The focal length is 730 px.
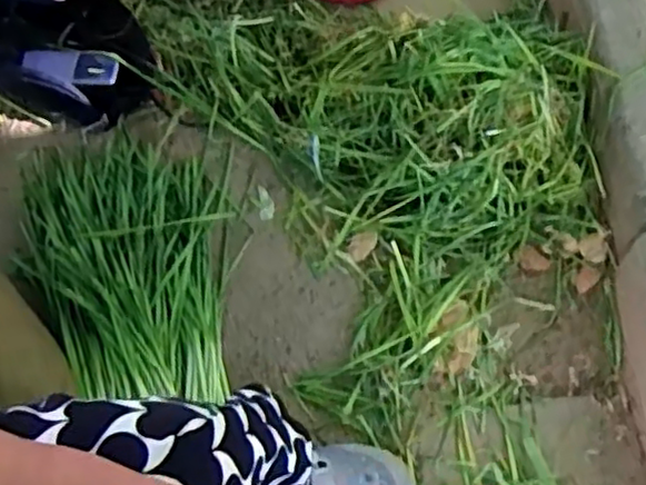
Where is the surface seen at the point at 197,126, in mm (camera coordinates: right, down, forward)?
(-171, -159, 1001)

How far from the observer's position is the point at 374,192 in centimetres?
92.4

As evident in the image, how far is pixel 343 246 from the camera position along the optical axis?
0.929 metres

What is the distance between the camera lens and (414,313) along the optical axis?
0.871 meters

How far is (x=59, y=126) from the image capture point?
3.362 feet

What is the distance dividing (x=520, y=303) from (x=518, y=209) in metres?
0.118

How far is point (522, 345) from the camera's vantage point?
2.838 feet

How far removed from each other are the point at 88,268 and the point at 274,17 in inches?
18.32

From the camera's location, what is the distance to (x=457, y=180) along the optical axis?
0.890 metres

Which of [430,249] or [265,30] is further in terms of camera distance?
[265,30]

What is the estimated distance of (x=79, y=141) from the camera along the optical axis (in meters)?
1.014

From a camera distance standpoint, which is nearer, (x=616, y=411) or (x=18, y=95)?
(x=616, y=411)

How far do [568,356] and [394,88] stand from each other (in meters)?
0.391

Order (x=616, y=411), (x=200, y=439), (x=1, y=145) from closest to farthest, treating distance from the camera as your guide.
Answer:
(x=200, y=439) < (x=616, y=411) < (x=1, y=145)

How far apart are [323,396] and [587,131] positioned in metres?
0.478

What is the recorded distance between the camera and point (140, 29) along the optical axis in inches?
40.82

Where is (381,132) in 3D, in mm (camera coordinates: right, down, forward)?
(75, -138, 920)

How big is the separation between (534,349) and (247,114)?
1.598ft

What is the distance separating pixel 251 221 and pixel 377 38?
305 millimetres

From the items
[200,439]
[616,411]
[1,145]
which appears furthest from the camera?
[1,145]

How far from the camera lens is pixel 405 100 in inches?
35.93

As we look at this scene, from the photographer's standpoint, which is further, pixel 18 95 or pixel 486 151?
pixel 18 95

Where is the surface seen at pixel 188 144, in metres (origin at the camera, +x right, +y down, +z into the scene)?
(-0.184, -0.134, 1.002)
